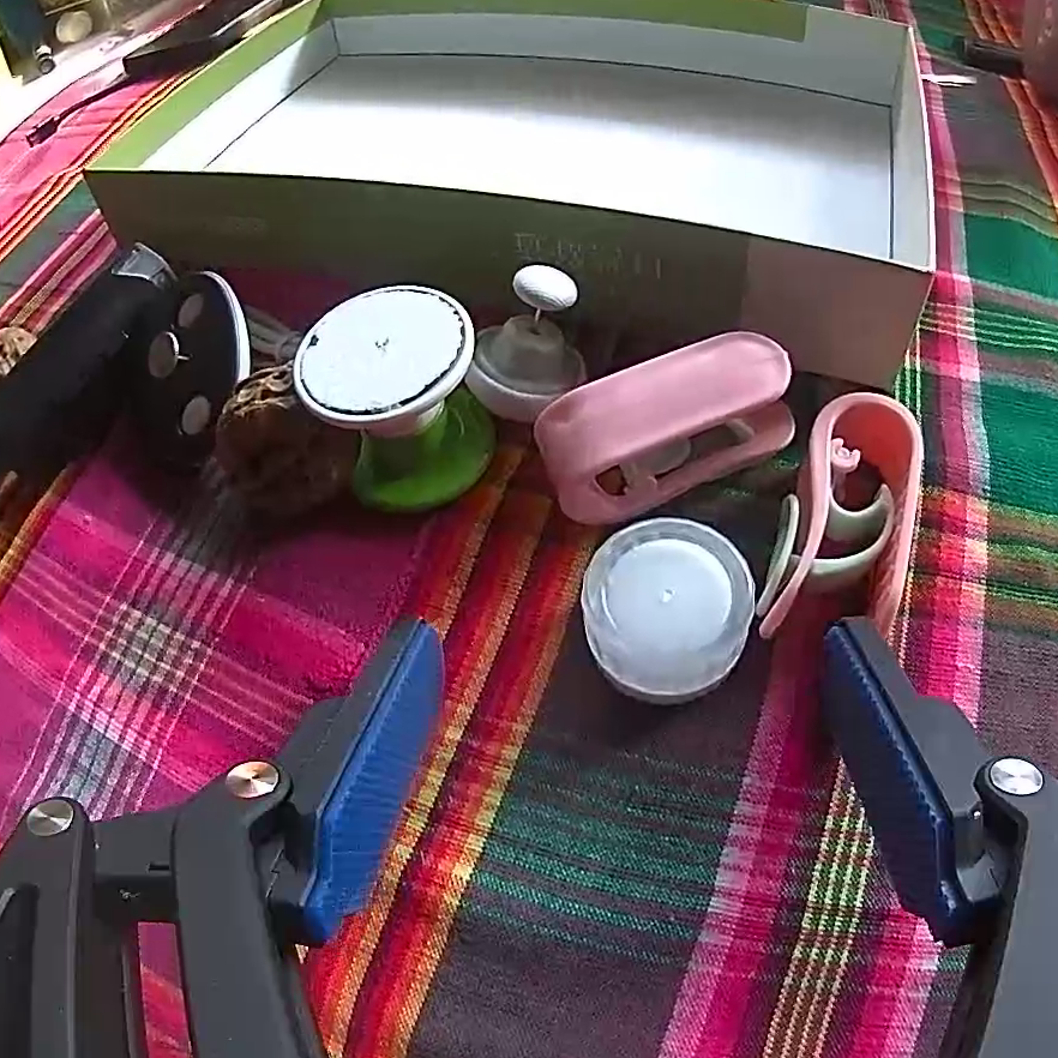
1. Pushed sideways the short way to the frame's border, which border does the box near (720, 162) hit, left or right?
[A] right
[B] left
[A] right
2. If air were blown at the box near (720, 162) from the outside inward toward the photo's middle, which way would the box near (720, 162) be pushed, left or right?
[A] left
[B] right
[A] left
